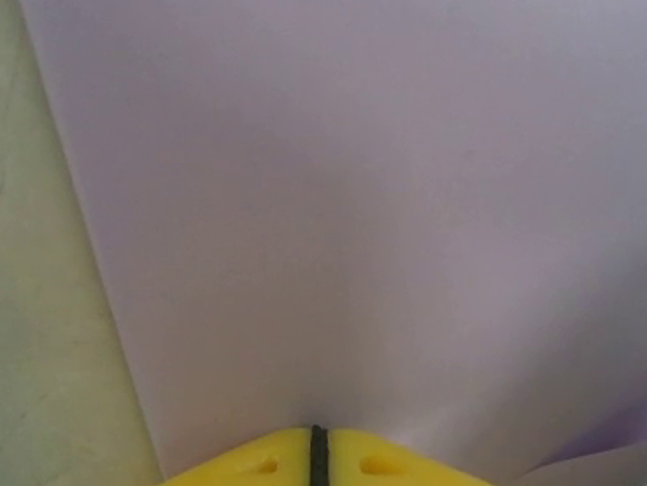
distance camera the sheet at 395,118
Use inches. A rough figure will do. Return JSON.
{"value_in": 3}
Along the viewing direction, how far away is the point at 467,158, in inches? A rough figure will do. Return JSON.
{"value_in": 3}
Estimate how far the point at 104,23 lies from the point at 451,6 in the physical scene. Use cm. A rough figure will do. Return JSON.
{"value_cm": 4}
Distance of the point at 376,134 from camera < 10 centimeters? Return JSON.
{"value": true}
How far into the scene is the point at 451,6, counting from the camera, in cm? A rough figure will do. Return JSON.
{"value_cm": 8}
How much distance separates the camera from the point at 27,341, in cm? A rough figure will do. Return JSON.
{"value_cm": 7}
